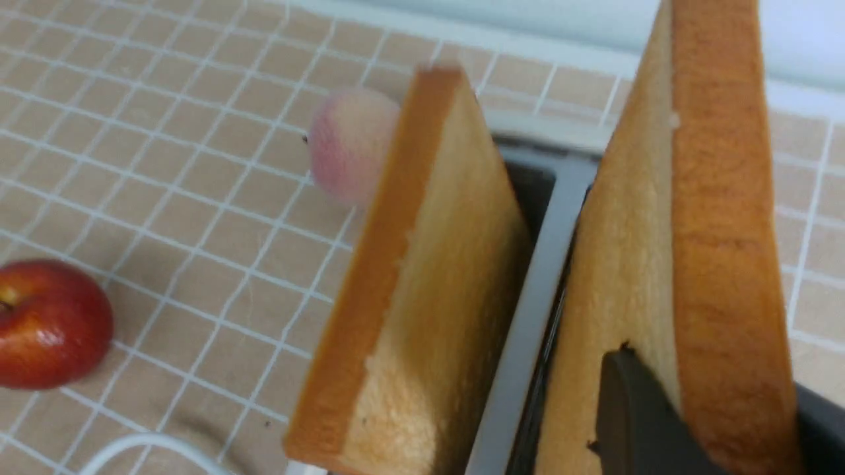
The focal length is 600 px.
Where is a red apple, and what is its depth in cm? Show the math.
Position in the image: (57, 325)
Opposite edges: (56, 260), (56, 386)
Size in pixels = 386 - 260 = 126 px
True size ≈ 8.2 cm
Distance = focal length × true size / size in pixels = 600 × 8.2 / 126 = 39.0 cm
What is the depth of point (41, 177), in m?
0.508
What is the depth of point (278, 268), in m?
0.432
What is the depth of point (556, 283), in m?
0.218
